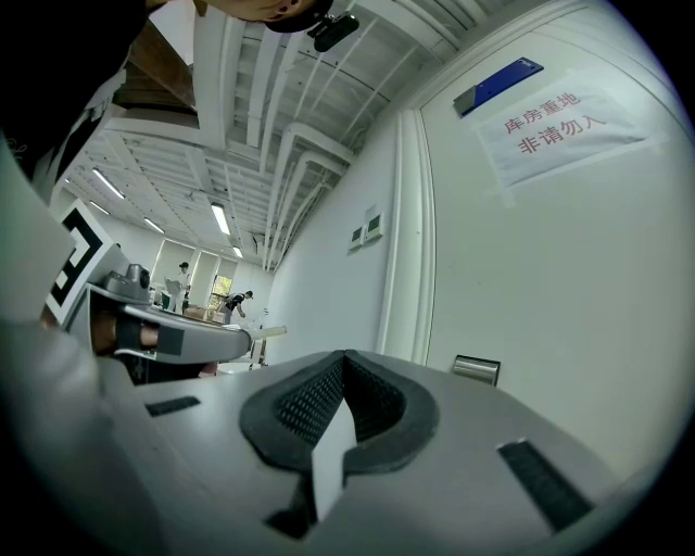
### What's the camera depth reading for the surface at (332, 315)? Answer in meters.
0.64 m

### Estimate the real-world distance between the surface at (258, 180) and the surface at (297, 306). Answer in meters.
1.64 m

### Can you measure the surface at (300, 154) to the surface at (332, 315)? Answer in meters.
1.23 m

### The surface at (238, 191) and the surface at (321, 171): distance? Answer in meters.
1.52 m

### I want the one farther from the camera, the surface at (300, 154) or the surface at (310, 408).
the surface at (300, 154)

